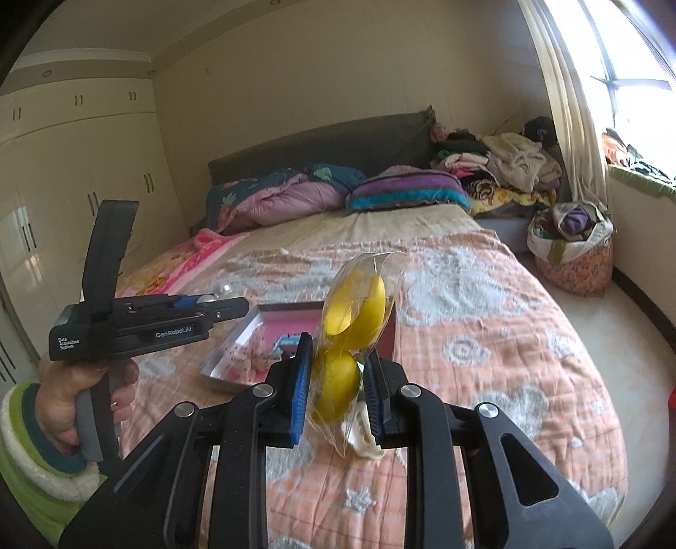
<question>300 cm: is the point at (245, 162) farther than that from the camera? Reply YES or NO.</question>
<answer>NO</answer>
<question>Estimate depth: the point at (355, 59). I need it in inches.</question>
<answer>~68.4 in</answer>
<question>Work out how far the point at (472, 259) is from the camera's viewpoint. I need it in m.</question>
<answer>~0.616 m</answer>
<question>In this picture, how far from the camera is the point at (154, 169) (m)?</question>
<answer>~2.266 m</answer>
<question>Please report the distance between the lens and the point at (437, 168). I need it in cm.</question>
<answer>~159.7 cm</answer>
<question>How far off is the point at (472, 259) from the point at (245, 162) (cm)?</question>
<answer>~224.7 cm</answer>
